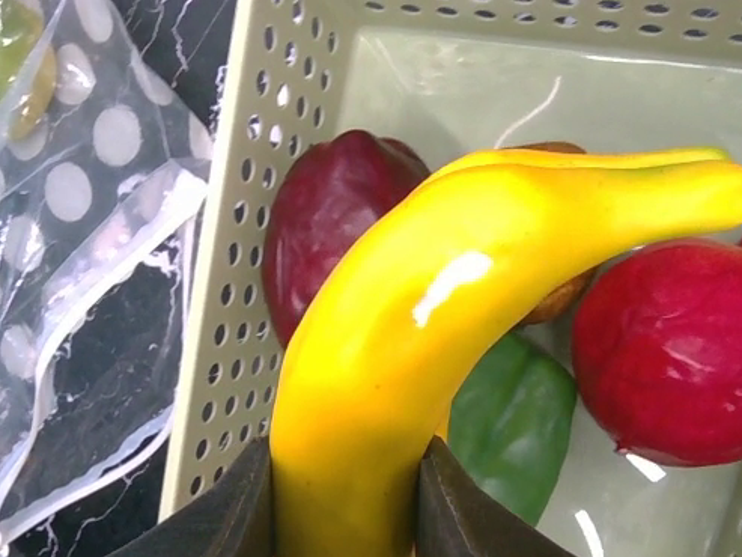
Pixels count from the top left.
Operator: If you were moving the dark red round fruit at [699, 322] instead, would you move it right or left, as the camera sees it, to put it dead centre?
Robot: Left.
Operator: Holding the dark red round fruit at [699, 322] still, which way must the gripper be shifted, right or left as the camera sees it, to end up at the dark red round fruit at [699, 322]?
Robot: Right.
